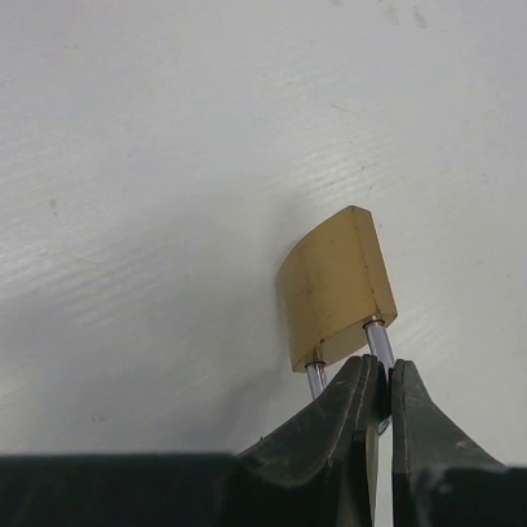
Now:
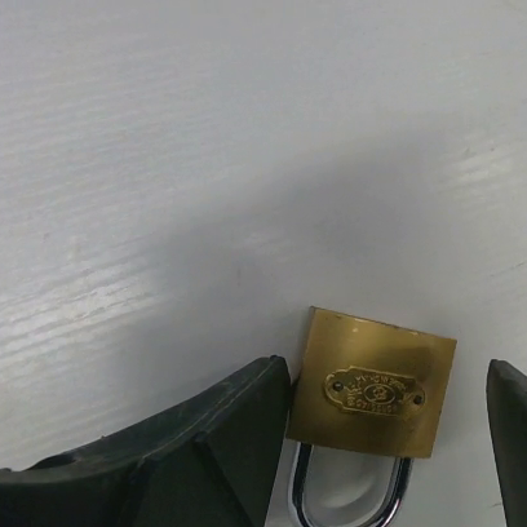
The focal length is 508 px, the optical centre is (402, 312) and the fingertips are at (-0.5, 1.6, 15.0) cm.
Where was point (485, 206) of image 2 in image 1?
[293, 139]
